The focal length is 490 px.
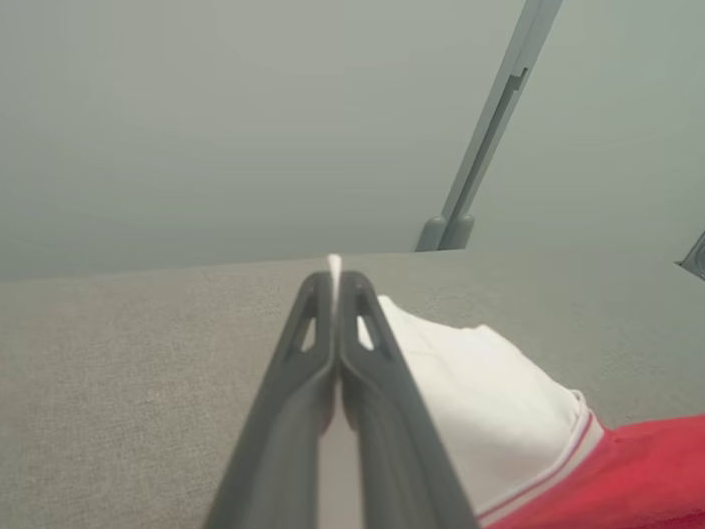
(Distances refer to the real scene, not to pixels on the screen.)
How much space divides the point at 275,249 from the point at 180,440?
506 mm

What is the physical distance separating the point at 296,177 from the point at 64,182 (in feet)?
0.944

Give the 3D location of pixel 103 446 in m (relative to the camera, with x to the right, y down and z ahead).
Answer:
(-0.120, 0.088, 0.234)

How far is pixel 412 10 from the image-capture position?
58.5 cm

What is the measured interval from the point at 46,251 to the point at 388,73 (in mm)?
483

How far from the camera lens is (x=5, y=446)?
221 millimetres

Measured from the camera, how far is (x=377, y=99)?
2.124 ft

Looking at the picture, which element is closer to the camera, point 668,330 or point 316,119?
point 668,330

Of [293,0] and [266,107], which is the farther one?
[266,107]

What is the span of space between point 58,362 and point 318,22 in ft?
1.559

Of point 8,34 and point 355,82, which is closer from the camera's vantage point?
point 8,34

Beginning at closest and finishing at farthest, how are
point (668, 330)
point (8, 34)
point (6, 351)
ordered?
point (6, 351)
point (8, 34)
point (668, 330)

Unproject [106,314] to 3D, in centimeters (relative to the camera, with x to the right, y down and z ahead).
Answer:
(-16.1, 3.3, 31.8)

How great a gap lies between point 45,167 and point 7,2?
0.563 feet

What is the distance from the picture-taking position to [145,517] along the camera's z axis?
0.211 meters

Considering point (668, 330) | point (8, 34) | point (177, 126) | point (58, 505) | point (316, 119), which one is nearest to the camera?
point (58, 505)

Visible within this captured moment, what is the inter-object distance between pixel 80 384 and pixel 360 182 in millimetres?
529

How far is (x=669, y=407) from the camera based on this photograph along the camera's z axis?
38.2cm

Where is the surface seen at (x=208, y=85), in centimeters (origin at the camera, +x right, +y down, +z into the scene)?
(-16.8, -20.8, 56.4)

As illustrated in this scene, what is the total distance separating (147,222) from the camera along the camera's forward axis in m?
0.633

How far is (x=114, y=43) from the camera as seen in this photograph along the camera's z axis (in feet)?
1.626

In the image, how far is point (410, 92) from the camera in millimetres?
651

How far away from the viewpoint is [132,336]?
30.4 centimetres
